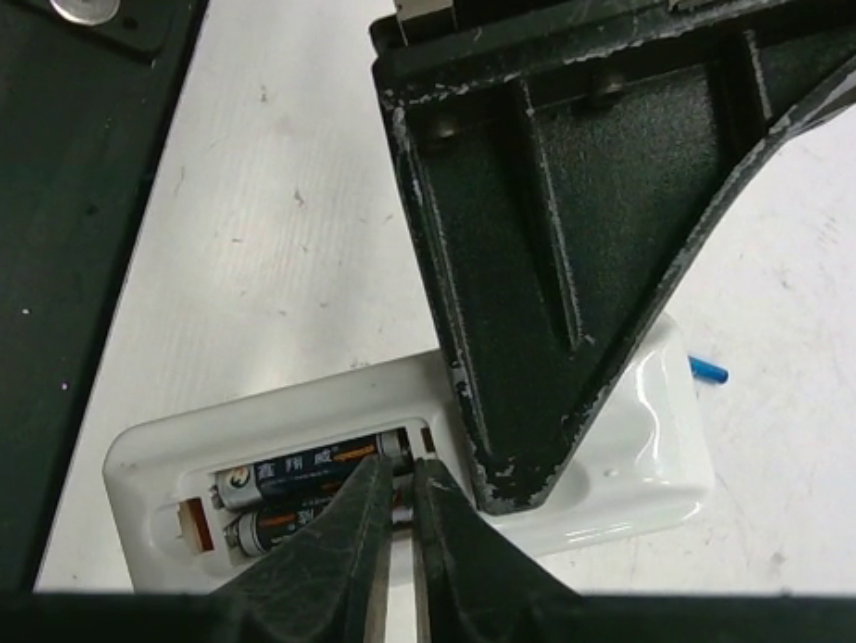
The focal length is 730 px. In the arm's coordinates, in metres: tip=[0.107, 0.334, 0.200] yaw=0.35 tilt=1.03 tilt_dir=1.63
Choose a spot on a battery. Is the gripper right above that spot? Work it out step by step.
Battery: pixel (312, 469)
Going straight down, the gripper lands at: (392, 476)
Offset right in the image ~ -0.015 m
Offset up in the image ~ 0.001 m
Image right, in the arm's axes = (cos(yaw), sin(yaw)) = (cos(0.35), sin(0.35)) = (0.939, 0.343)
Image up, in the arm's axes = (-sin(yaw), cos(yaw)) = (-0.343, 0.939)
Move = offset right * image right + offset up * image up = -0.015 * (0.939, 0.343) + 0.001 * (-0.343, 0.939) = (-0.014, -0.004) m
New position = tip + move = (0.107, 0.334) + (-0.014, -0.004) = (0.093, 0.330) m
Distance to move = sqrt((-0.014)**2 + (-0.004)**2) = 0.015 m
Lined up (within 0.02 m)? 0.015 < 0.02, so yes
